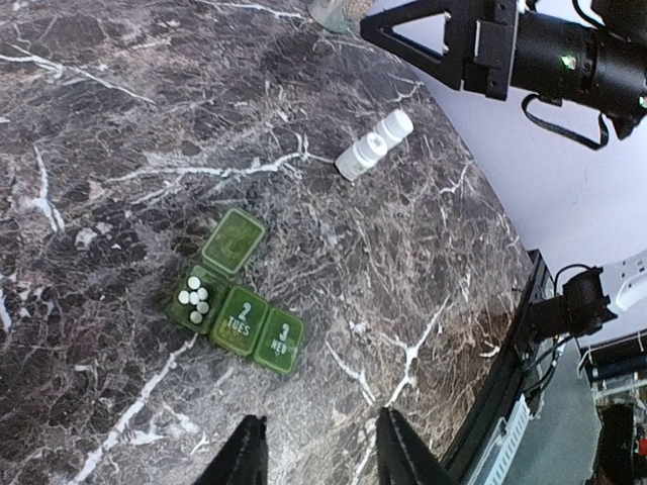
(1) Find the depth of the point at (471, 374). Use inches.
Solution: 14.0 inches
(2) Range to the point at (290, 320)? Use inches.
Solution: 9.0 inches
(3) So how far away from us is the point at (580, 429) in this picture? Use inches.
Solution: 20.0 inches
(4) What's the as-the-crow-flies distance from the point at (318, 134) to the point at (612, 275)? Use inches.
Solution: 17.1 inches
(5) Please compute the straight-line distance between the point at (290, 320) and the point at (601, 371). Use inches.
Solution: 32.0 inches
